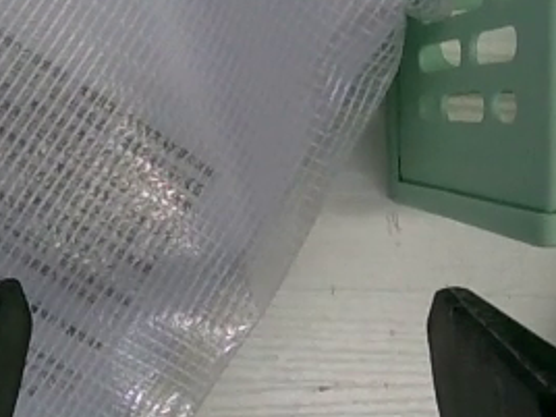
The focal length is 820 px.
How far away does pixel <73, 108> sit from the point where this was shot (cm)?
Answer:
Around 21.7 cm.
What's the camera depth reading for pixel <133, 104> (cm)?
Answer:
Maybe 21.9 cm.
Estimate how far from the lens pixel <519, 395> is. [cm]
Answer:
9.8 cm or so.
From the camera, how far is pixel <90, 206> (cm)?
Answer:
It's 21.9 cm away.
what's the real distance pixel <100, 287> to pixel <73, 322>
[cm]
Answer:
I'd say 1.2 cm.
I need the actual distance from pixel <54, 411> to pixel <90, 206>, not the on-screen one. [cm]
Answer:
roughly 5.8 cm
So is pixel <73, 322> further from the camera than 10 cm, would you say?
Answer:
yes
